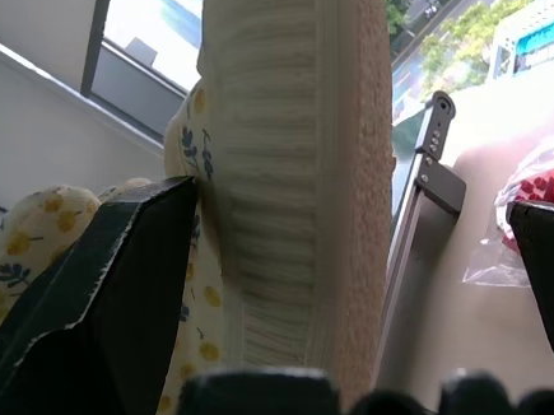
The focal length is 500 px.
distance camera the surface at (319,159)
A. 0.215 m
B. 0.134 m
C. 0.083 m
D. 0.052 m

C

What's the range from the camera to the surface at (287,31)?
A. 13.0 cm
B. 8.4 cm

B

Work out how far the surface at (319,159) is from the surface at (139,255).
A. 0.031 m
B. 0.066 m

A

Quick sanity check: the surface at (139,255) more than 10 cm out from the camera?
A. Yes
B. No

B

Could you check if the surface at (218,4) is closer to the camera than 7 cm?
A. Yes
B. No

B

